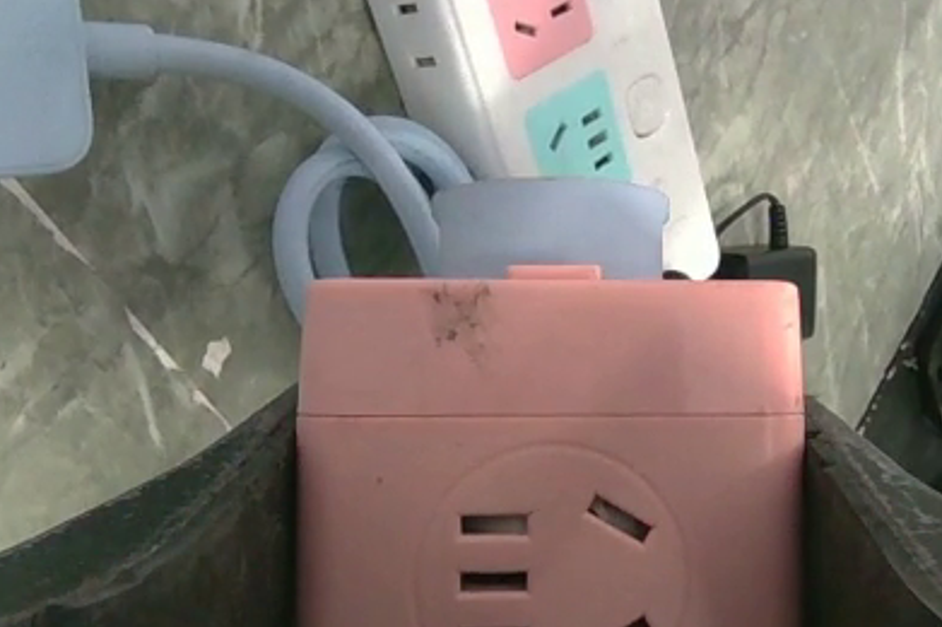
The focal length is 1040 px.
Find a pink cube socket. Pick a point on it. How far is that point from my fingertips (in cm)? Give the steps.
Where the fingertips would meet: pixel (568, 408), depth ≈ 14.9 cm
Pink cube socket: pixel (552, 423), depth ≈ 11.6 cm
Ahead = object depth - fingertip depth = 11.6 - 14.9 = -3.3 cm
Right of the fingertips ≈ 0.0 cm
Down from the fingertips ≈ -0.2 cm
Total distance = √(ahead² + right² + down²) = √((-3.3)² + 0.0² + (-0.2)²) = 3.3 cm
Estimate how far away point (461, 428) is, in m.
0.116
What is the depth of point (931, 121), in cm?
52.0
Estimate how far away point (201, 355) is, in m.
0.228
